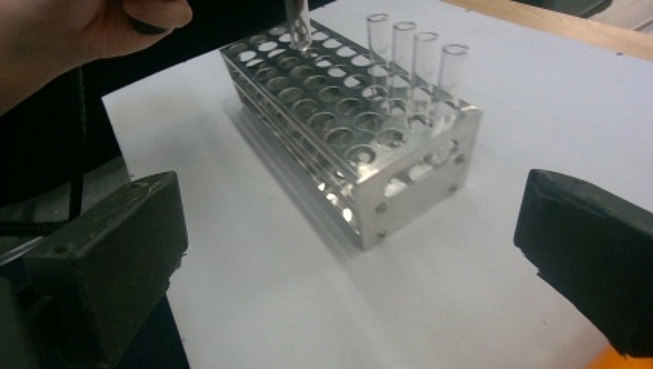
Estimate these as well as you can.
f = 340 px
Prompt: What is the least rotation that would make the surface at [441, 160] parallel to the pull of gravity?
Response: about 7°

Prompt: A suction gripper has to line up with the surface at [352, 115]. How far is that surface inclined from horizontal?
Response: about 0°

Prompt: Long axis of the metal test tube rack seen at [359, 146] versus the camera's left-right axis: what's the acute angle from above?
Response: about 58°

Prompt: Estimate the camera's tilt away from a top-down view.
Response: about 43°

